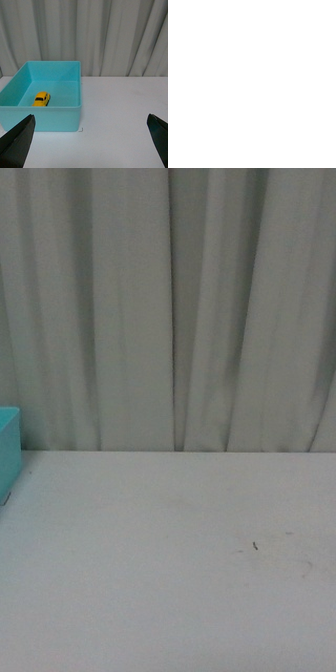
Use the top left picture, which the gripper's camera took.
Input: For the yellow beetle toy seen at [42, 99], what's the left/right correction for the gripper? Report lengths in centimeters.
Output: Left 12.3 centimeters
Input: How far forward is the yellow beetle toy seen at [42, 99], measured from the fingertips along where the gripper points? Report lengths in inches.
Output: 12.0 inches
